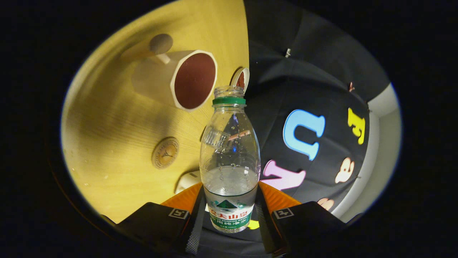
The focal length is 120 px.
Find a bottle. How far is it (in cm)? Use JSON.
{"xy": [229, 162], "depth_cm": 9.7}
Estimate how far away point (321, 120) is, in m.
0.66
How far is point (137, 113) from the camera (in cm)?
14.7
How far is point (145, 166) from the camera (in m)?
0.19
